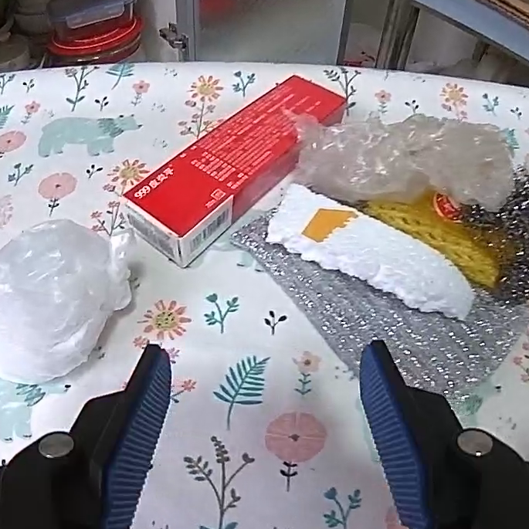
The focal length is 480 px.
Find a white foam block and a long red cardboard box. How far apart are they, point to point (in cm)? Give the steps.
White foam block: at (371, 251), depth ≈ 19.8 cm
Long red cardboard box: at (234, 167), depth ≈ 22.5 cm
Difference in the image plane ≈ 7.1 cm
Depth difference = 22.5 - 19.8 = 2.7 cm
Straight-line distance = √(difference in the image plane² + depth difference²) = √(7.1² + 2.7²) = 7.6 cm
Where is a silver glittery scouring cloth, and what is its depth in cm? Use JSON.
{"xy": [395, 328], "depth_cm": 19.3}
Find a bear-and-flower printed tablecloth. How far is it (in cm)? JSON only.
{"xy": [272, 483], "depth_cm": 15.8}
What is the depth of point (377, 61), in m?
0.57
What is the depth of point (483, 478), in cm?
6.5
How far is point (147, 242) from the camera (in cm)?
22.3
